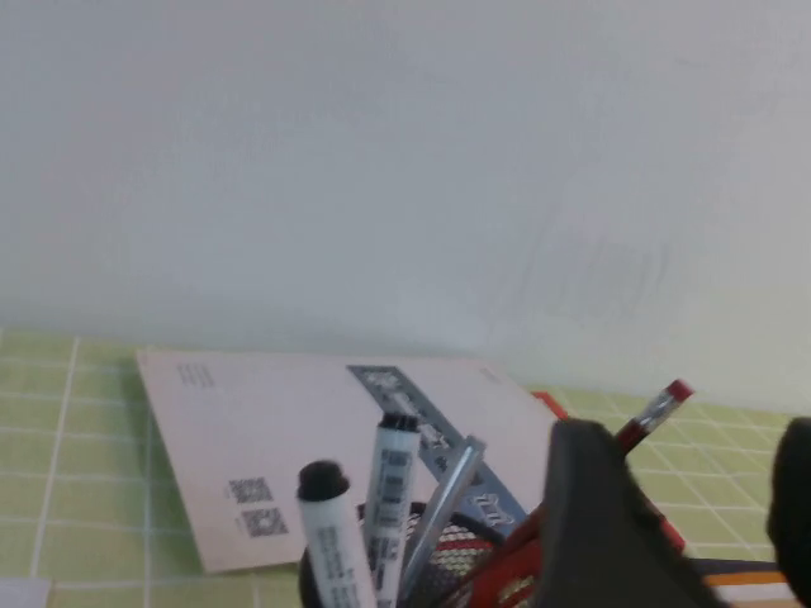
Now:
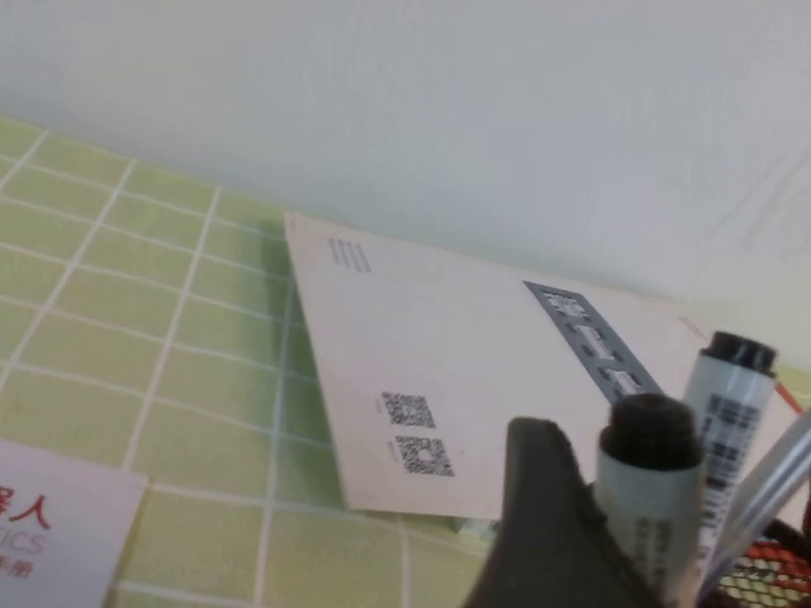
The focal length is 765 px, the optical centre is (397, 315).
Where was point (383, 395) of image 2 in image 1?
[229, 483]
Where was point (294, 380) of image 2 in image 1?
[159, 486]
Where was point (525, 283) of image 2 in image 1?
[348, 367]
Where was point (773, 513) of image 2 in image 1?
[451, 509]
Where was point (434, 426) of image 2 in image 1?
[271, 498]
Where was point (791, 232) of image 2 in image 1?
[546, 290]
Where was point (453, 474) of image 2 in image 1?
[287, 531]
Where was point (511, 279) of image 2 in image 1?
[337, 367]
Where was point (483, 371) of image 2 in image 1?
[311, 448]
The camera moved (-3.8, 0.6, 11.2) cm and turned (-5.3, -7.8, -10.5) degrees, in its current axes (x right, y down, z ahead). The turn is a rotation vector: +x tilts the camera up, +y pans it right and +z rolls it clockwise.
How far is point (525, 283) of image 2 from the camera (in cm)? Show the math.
Same point in image 1: (348, 367)
Lens distortion: small
With the camera's turn undone = (348, 367) rotated by (5.3, 7.8, 10.5) degrees = (450, 296)
Disparity in x = 450 - 525 = -75 px
Pixels from centre = 450 - 397 = 53 px
Depth = (focal length * move right - pixels from centre * move ahead) / disparity = (765 * (-3.8) - 53 * 11.2) / (-75) = (-2907 - 593.6) / (-75) = -3500.6 / (-75) = 46.7 cm
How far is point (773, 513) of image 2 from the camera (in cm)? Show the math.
Same point in image 1: (451, 509)
Lens distortion: small
With the camera's turn undone = (451, 509) rotated by (5.3, 7.8, 10.5) degrees = (525, 454)
Disparity in x = 525 - 773 = -248 px
Pixels from centre = 525 - 397 = 128 px
Depth = (focal length * move right - pixels from centre * move ahead) / disparity = (765 * (-3.8) - 128 * 11.2) / (-248) = (-2907 - 1433.6) / (-248) = -4340.6 / (-248) = 17.5 cm
